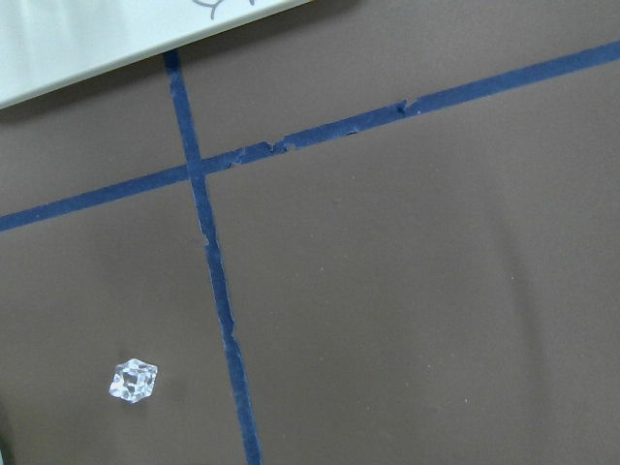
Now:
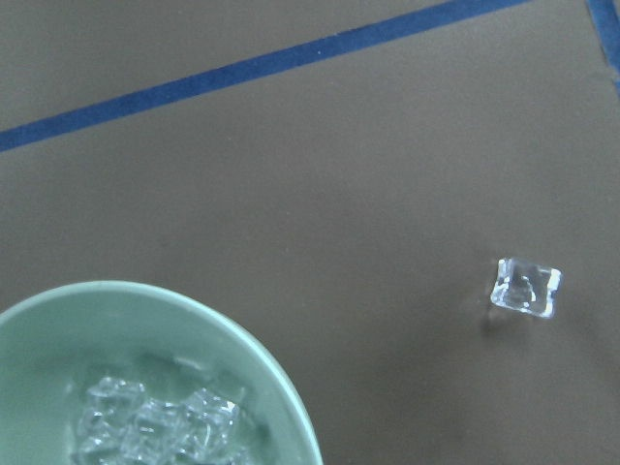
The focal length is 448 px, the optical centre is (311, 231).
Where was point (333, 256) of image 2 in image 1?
[41, 351]
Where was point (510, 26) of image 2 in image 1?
[147, 204]
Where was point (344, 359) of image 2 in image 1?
[45, 417]
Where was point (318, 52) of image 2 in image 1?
[37, 215]
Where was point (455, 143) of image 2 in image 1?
[112, 281]
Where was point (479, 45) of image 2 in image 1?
[129, 216]
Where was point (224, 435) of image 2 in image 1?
out of view
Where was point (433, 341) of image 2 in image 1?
[94, 408]
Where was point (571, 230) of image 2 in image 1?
[173, 341]
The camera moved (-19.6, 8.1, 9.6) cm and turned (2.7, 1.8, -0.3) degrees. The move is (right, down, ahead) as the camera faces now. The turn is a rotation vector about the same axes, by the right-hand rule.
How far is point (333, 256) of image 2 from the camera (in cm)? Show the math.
Match in image 1: (41, 351)
Lens distortion: small
Without the rotation = (41, 351) rotated by (-2.7, -1.8, 0.3) degrees = (17, 375)
Disparity in x = 17 - 333 = -316 px
Pixels from centre = 17 - 311 = -294 px
Depth = (focal length * move right - pixels from centre * move ahead) / disparity = (448 * (-19.6) - (-294) * 9.6) / (-316) = (-8780.8 - (-2822.4)) / (-316) = -5958.4 / (-316) = 18.9 cm
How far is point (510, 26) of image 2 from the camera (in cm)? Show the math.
Match in image 1: (147, 204)
Lens distortion: small
Without the rotation = (147, 204) rotated by (-2.7, -1.8, 0.3) degrees = (131, 224)
Disparity in x = 131 - 510 = -379 px
Pixels from centre = 131 - 311 = -180 px
Depth = (focal length * move right - pixels from centre * move ahead) / disparity = (448 * (-19.6) - (-180) * 9.6) / (-379) = (-8780.8 - (-1728)) / (-379) = -7052.8 / (-379) = 18.6 cm
